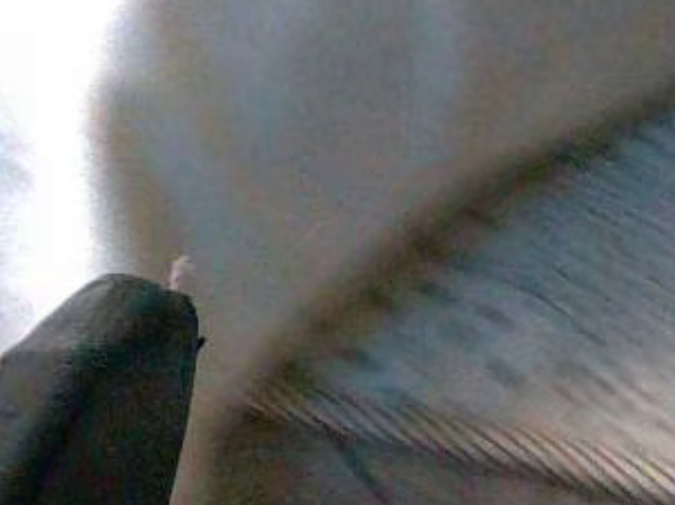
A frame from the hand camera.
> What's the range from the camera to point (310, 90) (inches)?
Around 6.6 in.
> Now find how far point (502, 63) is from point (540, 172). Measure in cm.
Around 8.9 cm.
